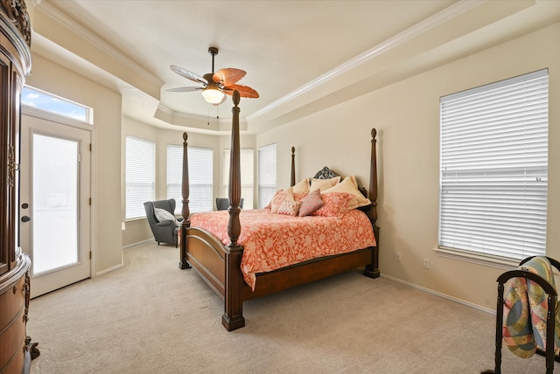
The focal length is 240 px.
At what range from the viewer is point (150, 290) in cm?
299

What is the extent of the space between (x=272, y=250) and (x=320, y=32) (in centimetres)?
240

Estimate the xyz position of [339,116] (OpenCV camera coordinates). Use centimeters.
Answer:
(100, -120, 412)

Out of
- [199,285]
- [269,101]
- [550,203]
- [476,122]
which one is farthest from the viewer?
[269,101]

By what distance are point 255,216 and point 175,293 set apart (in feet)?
4.58

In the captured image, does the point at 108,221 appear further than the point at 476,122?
Yes

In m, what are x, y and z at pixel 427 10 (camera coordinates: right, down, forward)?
(1.42, -1.71, 2.33)

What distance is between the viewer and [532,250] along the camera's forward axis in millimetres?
2252

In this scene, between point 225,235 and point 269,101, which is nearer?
point 225,235

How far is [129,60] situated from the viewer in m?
3.28

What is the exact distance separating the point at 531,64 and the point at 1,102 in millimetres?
3813

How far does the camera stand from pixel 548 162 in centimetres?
214

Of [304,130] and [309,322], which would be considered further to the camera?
[304,130]

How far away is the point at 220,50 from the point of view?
3008 millimetres

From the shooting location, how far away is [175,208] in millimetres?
5957

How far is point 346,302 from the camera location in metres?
2.70

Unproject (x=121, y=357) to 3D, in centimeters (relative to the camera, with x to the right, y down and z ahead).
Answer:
(-119, 128, 181)

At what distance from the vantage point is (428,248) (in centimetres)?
297

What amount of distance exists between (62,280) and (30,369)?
1786 mm

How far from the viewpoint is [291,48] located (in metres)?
2.98

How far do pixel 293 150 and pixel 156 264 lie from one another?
10.6ft

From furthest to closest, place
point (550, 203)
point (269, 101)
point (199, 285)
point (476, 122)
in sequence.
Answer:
point (269, 101) → point (199, 285) → point (476, 122) → point (550, 203)

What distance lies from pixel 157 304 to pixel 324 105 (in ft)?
12.3
